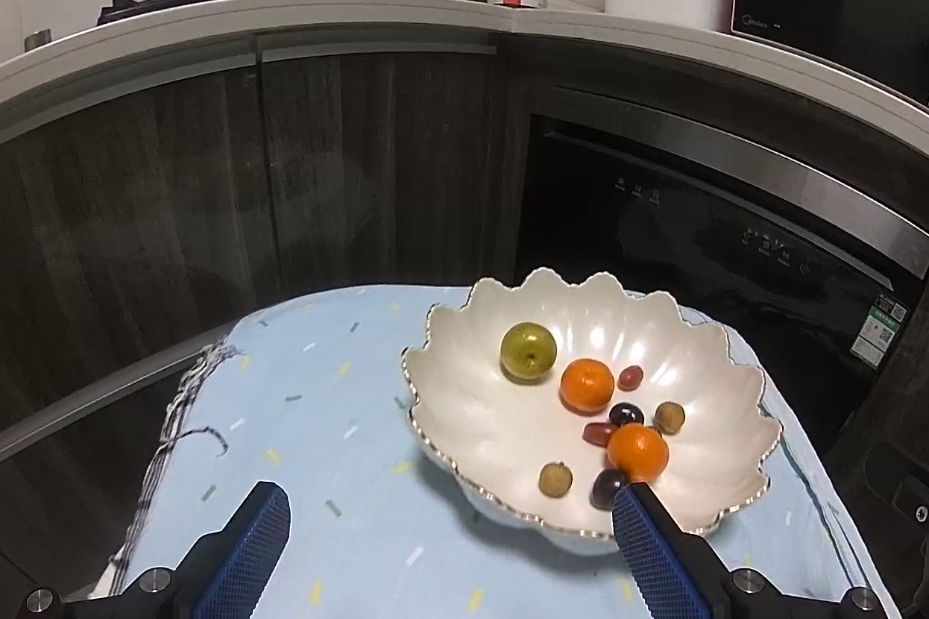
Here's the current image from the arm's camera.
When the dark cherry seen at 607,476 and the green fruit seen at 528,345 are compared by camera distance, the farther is the green fruit.
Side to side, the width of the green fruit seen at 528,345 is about 47 millimetres.
